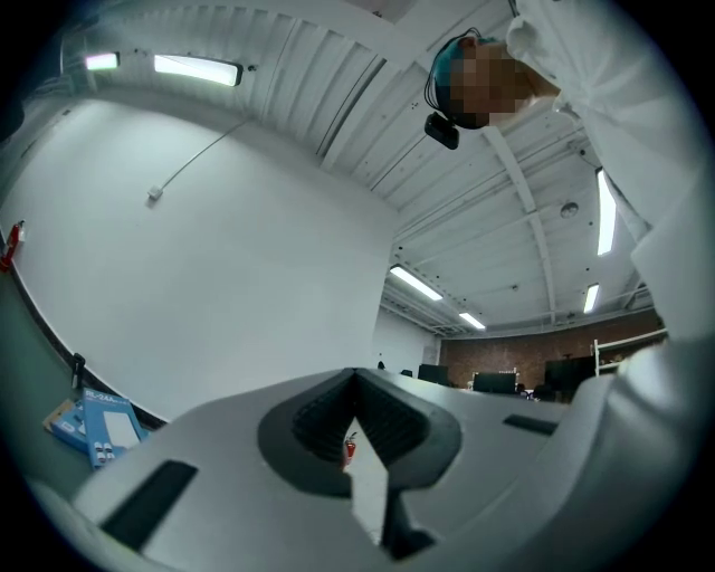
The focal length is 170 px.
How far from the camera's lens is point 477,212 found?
5.205ft

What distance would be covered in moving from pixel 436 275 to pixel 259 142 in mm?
3153

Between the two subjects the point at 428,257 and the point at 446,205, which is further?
the point at 428,257

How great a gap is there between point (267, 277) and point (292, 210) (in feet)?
1.816

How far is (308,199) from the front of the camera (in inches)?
49.79

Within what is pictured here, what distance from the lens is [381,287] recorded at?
4.885 ft

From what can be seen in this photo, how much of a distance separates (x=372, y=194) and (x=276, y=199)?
3.453 ft

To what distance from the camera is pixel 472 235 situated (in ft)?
6.207

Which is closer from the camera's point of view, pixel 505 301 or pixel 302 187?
pixel 302 187

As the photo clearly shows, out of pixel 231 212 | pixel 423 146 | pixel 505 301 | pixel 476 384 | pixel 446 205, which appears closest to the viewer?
pixel 231 212

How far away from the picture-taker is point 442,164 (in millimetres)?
1274

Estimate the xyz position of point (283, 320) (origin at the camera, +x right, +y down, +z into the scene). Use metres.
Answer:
(-0.464, 0.207, 0.985)

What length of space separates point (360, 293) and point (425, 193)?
1.297m

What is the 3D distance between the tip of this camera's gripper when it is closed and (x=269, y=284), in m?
1.039

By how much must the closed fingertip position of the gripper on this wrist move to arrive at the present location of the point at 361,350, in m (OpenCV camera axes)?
(0.017, 0.433, 1.132)

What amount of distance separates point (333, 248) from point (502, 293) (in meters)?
3.493

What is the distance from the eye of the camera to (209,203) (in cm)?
83.5

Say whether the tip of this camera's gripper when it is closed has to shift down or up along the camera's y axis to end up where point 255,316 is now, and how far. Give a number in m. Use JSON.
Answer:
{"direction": "down", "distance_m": 0.124}

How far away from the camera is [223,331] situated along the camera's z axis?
78.3 cm

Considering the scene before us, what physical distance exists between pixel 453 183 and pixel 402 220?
76.8cm

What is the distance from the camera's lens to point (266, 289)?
96.5cm

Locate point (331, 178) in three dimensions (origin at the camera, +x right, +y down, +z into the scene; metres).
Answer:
(-0.259, -1.049, 1.452)

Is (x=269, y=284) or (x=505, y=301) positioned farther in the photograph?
(x=505, y=301)

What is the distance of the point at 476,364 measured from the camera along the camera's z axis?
4443 mm

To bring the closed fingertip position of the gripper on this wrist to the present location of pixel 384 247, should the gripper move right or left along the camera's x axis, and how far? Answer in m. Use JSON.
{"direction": "right", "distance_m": 0.257}

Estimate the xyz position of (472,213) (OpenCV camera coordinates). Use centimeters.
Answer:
(130.3, -83.6, 163.0)

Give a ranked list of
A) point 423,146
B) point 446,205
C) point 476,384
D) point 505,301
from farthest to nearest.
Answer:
point 505,301 → point 476,384 → point 446,205 → point 423,146
